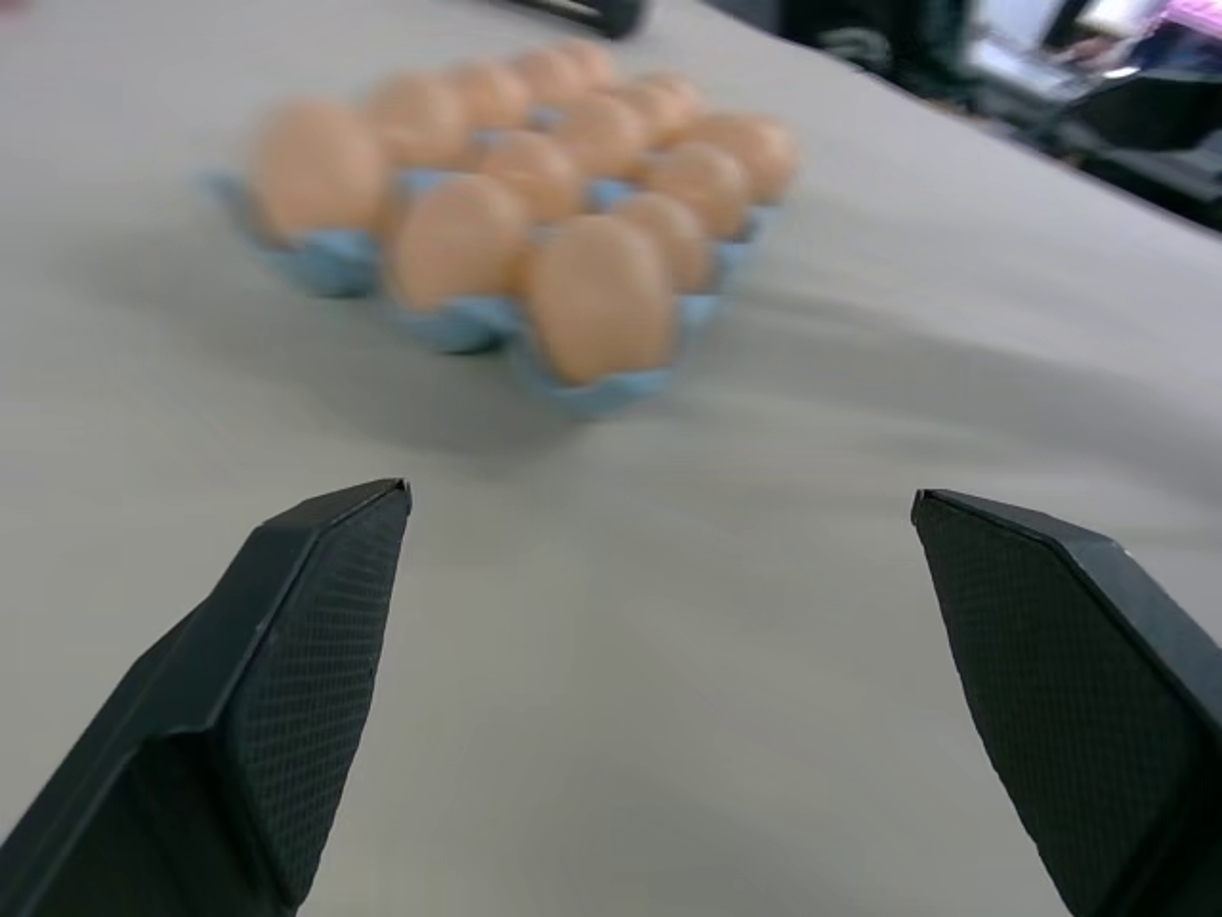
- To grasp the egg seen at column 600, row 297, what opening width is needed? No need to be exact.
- 4 cm.
